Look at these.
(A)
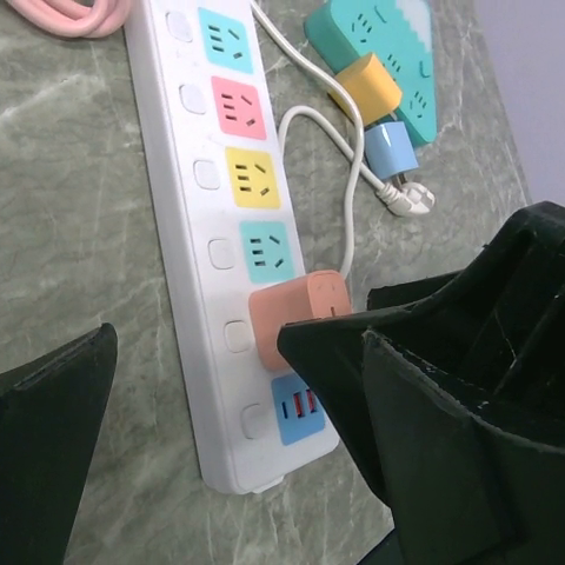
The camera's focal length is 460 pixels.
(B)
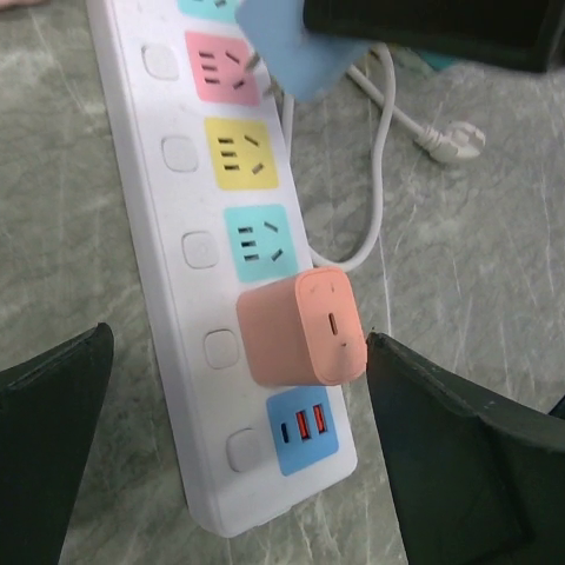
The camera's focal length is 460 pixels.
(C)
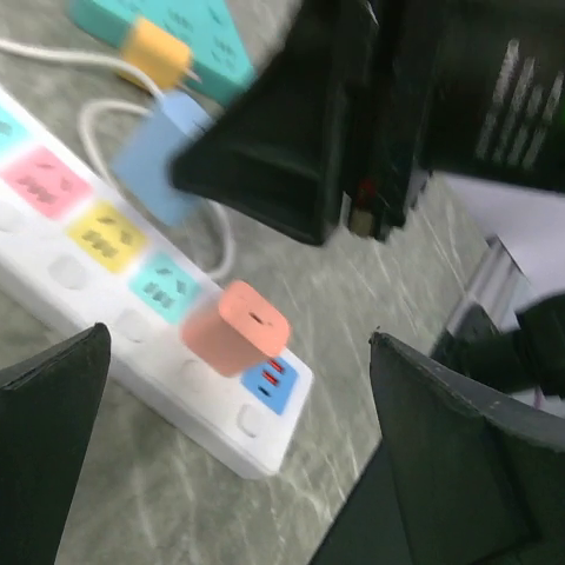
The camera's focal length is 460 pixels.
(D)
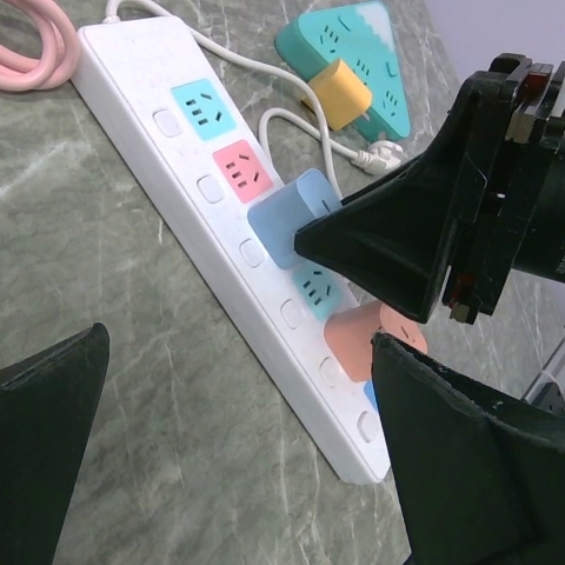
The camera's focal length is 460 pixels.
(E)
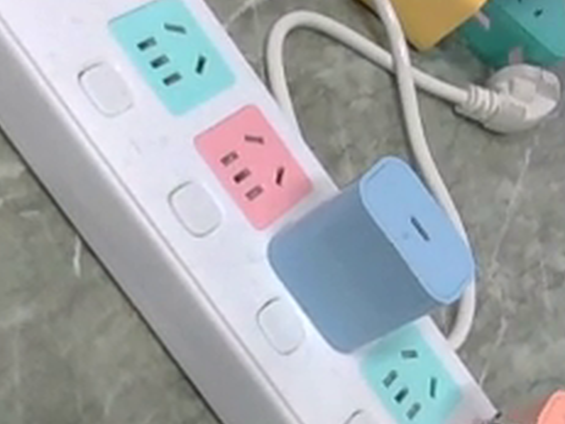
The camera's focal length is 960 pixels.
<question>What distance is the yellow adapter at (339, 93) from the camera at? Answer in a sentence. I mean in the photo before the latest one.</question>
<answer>The yellow adapter at (339, 93) is at a depth of 37.3 cm.</answer>
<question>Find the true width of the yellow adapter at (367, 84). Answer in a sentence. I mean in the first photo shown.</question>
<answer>The real-world width of the yellow adapter at (367, 84) is close to 3.0 cm.</answer>
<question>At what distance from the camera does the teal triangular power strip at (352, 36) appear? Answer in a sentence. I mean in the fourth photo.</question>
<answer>The z-distance from the camera to the teal triangular power strip at (352, 36) is 40.2 cm.</answer>
